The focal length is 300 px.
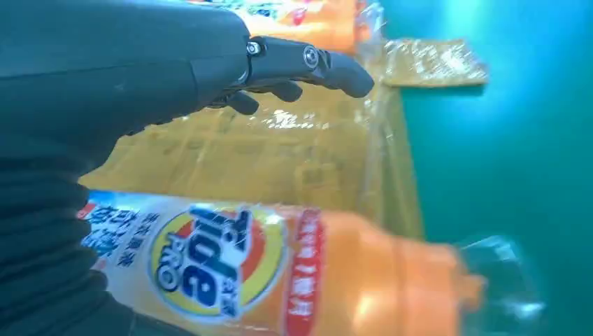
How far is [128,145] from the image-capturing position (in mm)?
320

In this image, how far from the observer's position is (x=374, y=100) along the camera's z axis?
0.33 m

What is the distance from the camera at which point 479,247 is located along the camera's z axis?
0.21 m

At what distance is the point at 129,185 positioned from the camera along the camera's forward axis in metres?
0.28

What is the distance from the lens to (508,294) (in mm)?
182

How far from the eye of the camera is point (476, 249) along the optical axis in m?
0.20

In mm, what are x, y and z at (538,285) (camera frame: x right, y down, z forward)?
(148, 72, 184)

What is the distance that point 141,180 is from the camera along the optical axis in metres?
0.28

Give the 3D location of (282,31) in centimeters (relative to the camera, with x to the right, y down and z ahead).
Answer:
(-2.3, -16.8, 36.3)

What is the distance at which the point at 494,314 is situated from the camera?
0.17 m
